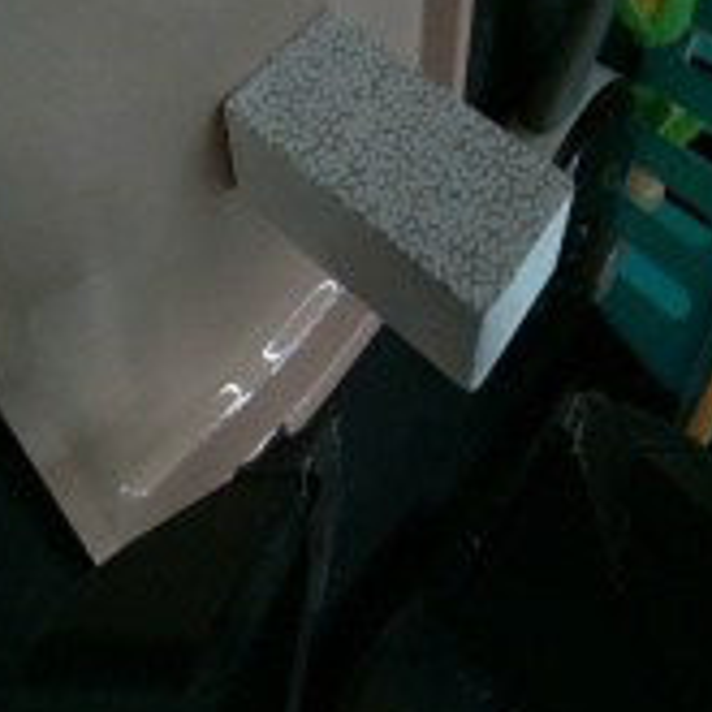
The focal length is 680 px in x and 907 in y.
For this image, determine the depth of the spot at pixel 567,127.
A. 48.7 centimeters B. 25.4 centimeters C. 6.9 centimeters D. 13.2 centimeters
B.
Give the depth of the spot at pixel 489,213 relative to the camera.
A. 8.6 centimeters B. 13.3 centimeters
B.
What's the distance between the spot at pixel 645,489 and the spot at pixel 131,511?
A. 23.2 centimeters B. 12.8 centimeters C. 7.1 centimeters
B.
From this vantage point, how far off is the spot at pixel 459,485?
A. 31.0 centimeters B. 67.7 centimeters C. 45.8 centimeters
C.
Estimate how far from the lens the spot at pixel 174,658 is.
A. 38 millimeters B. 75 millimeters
B.
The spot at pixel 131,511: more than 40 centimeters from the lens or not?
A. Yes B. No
B.
